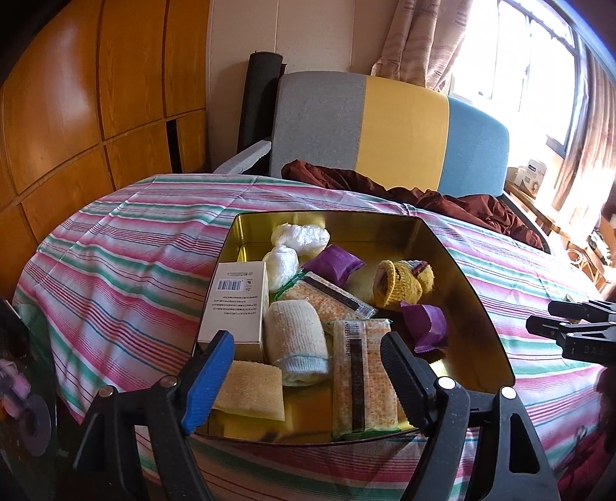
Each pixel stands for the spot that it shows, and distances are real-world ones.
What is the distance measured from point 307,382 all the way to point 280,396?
1.85 inches

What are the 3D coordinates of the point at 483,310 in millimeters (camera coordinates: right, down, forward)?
(188, 44, 197)

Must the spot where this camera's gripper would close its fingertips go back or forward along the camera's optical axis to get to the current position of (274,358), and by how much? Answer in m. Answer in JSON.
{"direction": "forward", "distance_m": 0.032}

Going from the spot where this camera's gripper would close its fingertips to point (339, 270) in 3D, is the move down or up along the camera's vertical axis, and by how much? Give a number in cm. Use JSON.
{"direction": "up", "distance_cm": 3.4}

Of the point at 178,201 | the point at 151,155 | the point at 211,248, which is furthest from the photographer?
the point at 151,155

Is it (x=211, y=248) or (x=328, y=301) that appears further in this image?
(x=211, y=248)

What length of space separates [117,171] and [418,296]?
100.8cm

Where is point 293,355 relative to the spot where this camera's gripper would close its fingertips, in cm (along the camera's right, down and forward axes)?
(-0.9, 2.6, 3.0)

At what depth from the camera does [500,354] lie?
0.533ft

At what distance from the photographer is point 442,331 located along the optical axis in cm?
20.0

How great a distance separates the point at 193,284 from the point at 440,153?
1.024 metres

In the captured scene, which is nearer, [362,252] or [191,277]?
[191,277]

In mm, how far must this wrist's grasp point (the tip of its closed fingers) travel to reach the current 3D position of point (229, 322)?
75

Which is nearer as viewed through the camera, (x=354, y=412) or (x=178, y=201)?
(x=354, y=412)

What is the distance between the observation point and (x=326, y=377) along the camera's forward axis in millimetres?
179

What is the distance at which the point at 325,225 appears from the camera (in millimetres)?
334

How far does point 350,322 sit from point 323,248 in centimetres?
14.5

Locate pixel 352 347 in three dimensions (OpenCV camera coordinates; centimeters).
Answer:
(3.7, 6.2, 18.2)

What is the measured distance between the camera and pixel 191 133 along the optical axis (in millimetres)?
986

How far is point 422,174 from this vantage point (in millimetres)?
868

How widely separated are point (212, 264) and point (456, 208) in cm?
53.8

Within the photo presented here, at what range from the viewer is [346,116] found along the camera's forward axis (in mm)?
819

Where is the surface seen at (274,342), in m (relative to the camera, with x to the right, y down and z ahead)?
(-0.024, 0.055, 0.171)

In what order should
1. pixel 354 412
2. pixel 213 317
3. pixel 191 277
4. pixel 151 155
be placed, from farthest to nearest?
pixel 151 155, pixel 191 277, pixel 213 317, pixel 354 412

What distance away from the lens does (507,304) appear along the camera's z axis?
0.904 ft

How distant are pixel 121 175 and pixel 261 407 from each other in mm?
975

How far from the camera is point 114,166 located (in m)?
0.603
